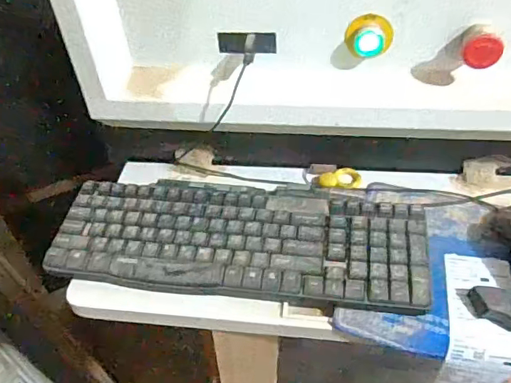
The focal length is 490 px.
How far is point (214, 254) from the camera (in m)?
0.508
